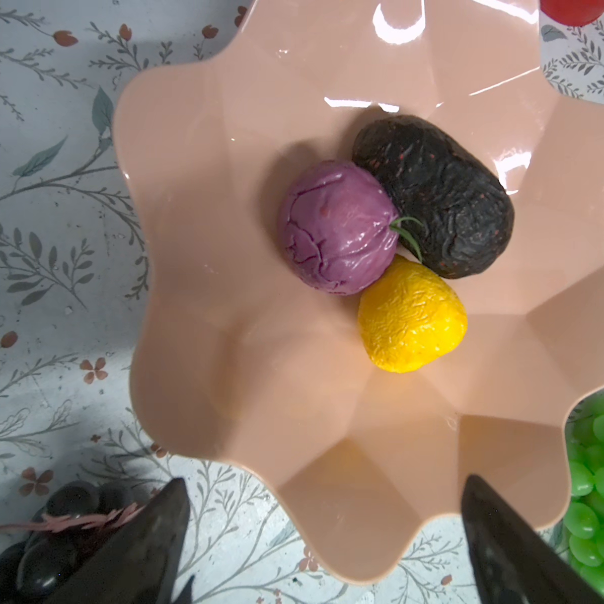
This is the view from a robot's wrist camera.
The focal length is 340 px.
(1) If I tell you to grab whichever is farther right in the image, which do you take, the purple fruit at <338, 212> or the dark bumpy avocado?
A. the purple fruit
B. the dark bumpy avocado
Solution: B.
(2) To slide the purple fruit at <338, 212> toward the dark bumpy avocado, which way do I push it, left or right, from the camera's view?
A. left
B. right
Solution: B.
